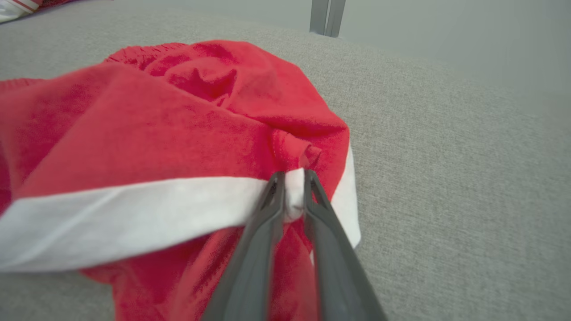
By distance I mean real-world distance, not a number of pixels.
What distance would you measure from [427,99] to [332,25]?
429mm

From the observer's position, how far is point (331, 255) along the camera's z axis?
6.4cm

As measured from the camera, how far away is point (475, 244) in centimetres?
11.9

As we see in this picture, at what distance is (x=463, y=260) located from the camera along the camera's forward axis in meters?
0.11

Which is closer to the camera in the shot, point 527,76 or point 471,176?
point 471,176

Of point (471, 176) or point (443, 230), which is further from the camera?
point (471, 176)

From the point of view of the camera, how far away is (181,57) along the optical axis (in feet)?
0.44

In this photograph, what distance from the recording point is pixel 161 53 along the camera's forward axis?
0.464 ft

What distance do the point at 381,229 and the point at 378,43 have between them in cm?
53.2

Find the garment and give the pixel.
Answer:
[147,133]

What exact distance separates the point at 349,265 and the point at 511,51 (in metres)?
0.64

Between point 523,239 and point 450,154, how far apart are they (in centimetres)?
6.4

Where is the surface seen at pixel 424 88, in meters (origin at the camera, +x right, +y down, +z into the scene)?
(0.131, -0.068, 0.207)

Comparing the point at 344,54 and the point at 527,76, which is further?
the point at 527,76

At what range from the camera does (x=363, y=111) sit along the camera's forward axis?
6.97 inches

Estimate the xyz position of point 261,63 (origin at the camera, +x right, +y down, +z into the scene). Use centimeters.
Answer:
(-1.4, -5.5, 12.4)

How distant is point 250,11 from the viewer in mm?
567

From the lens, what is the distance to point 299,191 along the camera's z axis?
3.66 inches
